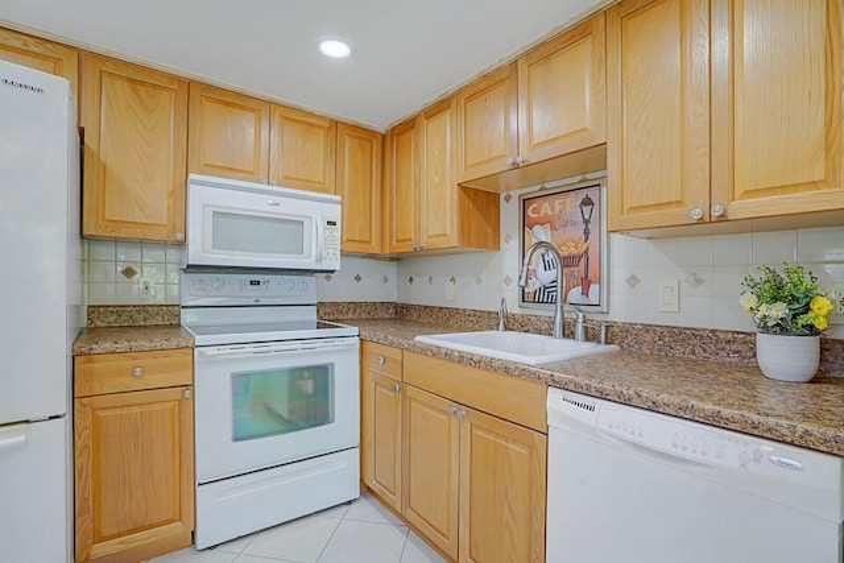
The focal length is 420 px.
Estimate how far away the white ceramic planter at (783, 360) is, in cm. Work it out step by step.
Endpoints: (755, 357), (820, 357)
True size ≈ 16.5 cm
Apparent size = 820 - 755 = 65 px
Depth = focal length × true size / apparent size = 420 × 16.5 / 65 = 106.6 cm
